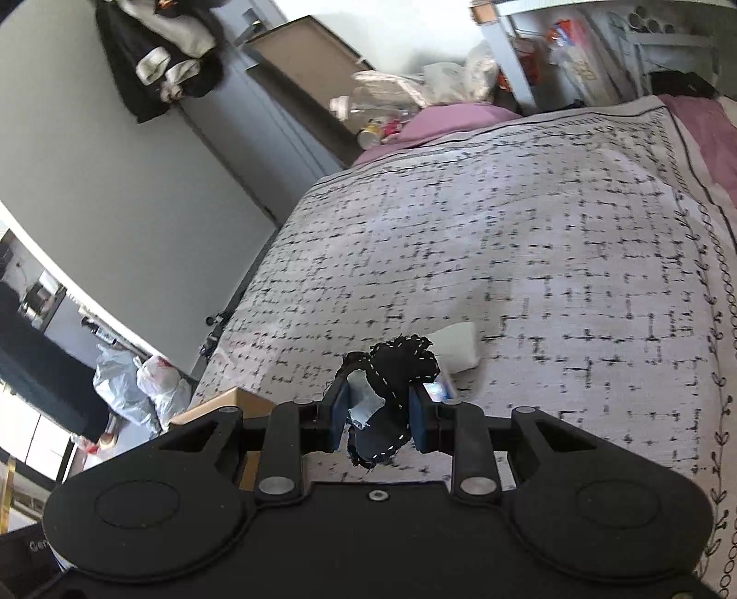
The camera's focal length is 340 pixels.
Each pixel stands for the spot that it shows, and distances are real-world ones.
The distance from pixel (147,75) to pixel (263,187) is 84.8 cm.
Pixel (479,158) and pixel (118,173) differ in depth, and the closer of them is pixel (479,158).
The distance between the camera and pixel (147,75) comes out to 79.5 cm.
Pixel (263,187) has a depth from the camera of 157.6 cm.
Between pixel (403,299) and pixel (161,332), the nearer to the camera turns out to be pixel (403,299).
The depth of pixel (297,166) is 139.6 cm.
